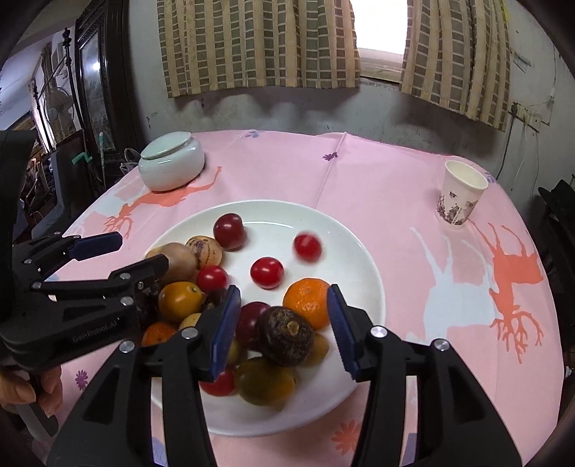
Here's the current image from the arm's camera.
- Suppose another picture is butted against this photo's left edge. Is the pale green lidded jar seen at column 171, row 165 nearer that shared border than the opposite edge?
A: no
B: yes
- B
- Setting something down next to the paper cup seen at column 460, row 194 but not between the paper cup seen at column 460, row 194 and the round brown fruit seen at column 180, row 257, which side of the paper cup seen at column 460, row 194 should it go, right or left?
A: left
B: right
- B
- To grab the paper cup seen at column 460, row 194 from the side while staying clear of the round brown fruit seen at column 180, row 257, approach from its right or left side, camera's view?
A: left
B: right
- B
- Going to the pale green lidded jar seen at column 171, row 165 after the red tomato seen at column 307, row 248, would the gripper head left or right?
A: left
B: right
- A
- If the gripper traveled in a straight line from the camera to each object, which trip would be shorter, the pale green lidded jar seen at column 171, row 165 or the paper cup seen at column 460, row 194?
A: the pale green lidded jar
B: the paper cup
- B
